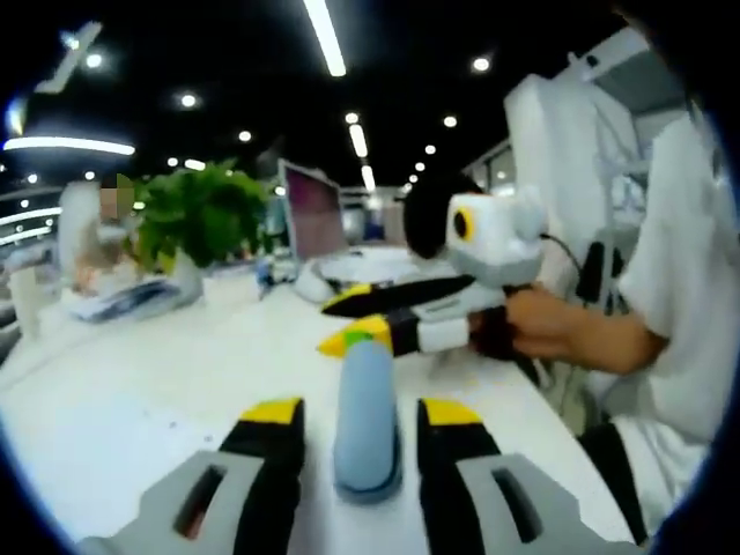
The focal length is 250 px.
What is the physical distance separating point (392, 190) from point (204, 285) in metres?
5.693

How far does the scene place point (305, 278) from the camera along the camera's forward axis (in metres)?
0.384

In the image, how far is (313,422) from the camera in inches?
4.97

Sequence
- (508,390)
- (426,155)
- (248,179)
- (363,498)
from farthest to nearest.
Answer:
(426,155) > (248,179) > (508,390) > (363,498)

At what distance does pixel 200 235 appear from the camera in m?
0.319

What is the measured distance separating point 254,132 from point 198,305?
449.5 cm

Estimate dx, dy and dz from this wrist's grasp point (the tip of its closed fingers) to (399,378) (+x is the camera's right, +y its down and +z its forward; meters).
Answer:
(0.024, 0.018, 0.050)

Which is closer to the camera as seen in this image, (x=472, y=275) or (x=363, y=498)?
(x=363, y=498)

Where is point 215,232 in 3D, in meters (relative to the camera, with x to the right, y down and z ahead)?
(-0.249, -0.087, 0.334)

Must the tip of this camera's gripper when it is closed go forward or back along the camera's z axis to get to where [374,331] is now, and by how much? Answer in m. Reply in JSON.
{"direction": "forward", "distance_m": 0.025}

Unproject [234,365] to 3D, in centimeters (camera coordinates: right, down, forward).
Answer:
(-11.7, 6.8, 18.2)

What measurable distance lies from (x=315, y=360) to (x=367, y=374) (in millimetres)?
119

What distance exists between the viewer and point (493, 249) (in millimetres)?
150

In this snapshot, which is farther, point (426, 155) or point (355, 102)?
point (426, 155)

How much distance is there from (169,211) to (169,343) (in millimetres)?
207

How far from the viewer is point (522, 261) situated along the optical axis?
0.150 meters

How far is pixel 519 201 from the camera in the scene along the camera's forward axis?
141mm

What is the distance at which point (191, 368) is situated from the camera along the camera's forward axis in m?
0.168

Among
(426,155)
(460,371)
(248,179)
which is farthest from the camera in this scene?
(426,155)

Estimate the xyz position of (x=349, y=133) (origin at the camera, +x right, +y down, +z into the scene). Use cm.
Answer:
(-39.1, -290.4, 402.3)

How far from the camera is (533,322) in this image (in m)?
0.157

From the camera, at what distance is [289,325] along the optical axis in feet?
0.909

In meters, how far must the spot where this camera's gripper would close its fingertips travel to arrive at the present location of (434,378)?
0.071

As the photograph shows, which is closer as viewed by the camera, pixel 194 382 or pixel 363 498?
pixel 363 498

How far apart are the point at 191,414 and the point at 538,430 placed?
8.48 inches

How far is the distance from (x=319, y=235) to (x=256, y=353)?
42.3cm

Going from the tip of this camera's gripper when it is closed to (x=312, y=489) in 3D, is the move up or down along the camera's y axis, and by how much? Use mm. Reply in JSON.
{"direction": "down", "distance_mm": 39}
